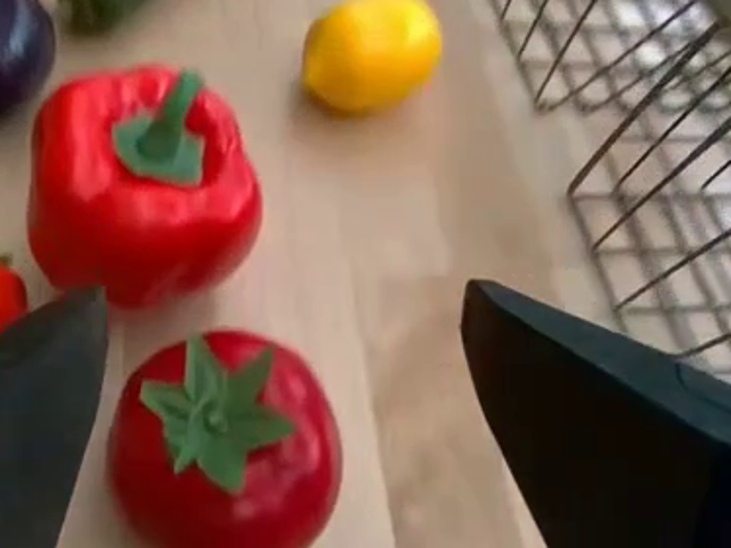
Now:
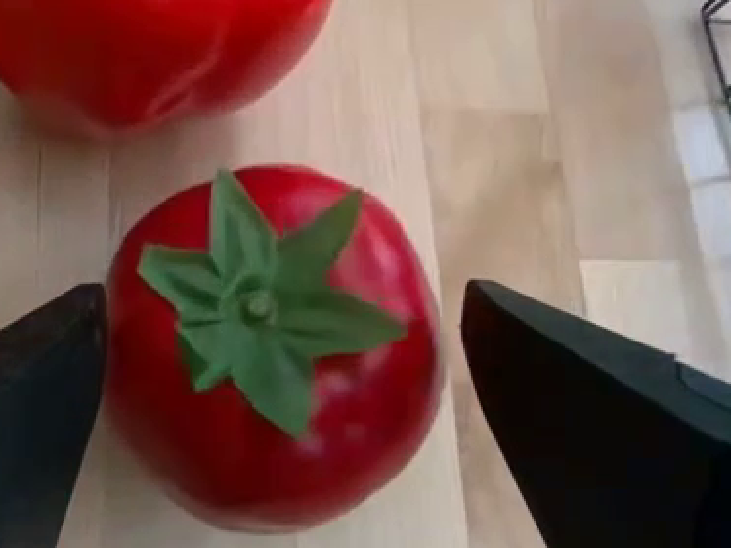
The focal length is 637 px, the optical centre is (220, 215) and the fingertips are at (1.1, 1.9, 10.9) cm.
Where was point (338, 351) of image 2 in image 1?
[263, 445]
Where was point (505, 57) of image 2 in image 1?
[416, 236]
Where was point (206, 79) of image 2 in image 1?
[181, 277]
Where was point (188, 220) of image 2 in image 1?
[171, 365]
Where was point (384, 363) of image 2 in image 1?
[297, 458]
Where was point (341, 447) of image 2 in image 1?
[268, 515]
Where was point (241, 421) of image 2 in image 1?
[204, 491]
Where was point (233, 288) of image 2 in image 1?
[199, 408]
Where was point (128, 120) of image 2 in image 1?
[133, 305]
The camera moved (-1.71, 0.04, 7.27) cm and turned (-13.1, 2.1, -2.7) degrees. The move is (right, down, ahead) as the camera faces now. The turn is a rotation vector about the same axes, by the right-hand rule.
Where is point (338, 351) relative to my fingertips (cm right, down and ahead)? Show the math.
Same point in image 1: (263, 445)
Lens distortion: small
With the camera's turn undone = (263, 445) rotated by (13.1, -2.1, 2.7) degrees = (231, 291)
Shift in x = 231 − 338 = -107 px
Pixels from centre = 231 − 220 = 11 px
Depth = (focal length × move right − pixels from centre × move ahead) / shift = (637 × (-1.71) − 11 × 7.27) / (-107) = (-1089.27 − 79.97) / (-107) = -1169.24 / (-107) = 10.9 cm
Right of the camera = (x − centre x) × depth / focal length = (338 − 220) × 10.9 / 637 = 2.0 cm
Down from the camera = (y − centre y) × depth / focal length = (351 − 215) × 10.9 / 637 = 2.3 cm
From the fingertips = (right, down, depth) − fingertips = (2.0, 2.3, 10.9) − (1.1, 1.9, 10.9) = (0.9, 0.4, 0.0) cm
Is that point where the fingertips would close? yes
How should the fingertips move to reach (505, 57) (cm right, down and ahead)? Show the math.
Same point in image 1: (416, 236)
Lens distortion: small
With the camera's turn undone = (416, 236) rotated by (13.1, -2.1, 2.7) degrees = (396, 98)
Shift in x = 396 − 505 = -109 px
Pixels from centre = 396 − 220 = 176 px
Depth = (focal length × move right − pixels from centre × move ahead) / shift = (637 × (-1.71) − 176 × 7.27) / (-109) = (-1089.27 − 1279.52) / (-109) = -2368.79 / (-109) = 21.7 cm
Right of the camera = (x − centre x) × depth / focal length = (505 − 220) × 21.7 / 637 = 9.7 cm
Down from the camera = (y − centre y) × depth / focal length = (57 − 215) × 21.7 / 637 = -5.4 cm
From the fingertips = (right, down, depth) − fingertips = (9.7, -5.4, 21.7) − (1.1, 1.9, 10.9) = (8.6, -7.3, 10.8) cm
Is that point where the fingertips would close? no
